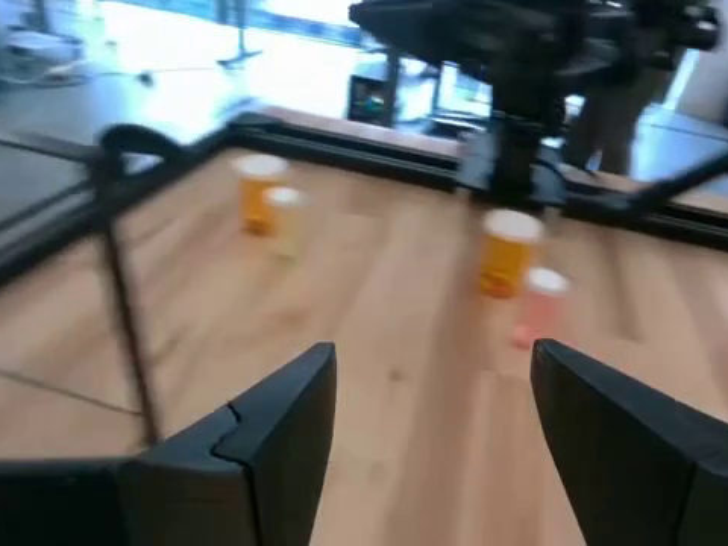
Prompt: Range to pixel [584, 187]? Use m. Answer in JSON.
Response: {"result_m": 0.598}

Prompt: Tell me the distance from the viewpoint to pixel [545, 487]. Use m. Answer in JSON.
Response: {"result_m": 0.278}

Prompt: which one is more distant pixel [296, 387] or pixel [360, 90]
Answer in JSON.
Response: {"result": "pixel [360, 90]"}

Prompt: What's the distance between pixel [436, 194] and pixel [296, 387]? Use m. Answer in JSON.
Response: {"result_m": 0.532}

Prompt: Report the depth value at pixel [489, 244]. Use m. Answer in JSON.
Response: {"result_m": 0.416}

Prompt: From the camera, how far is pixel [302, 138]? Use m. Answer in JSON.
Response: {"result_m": 0.682}

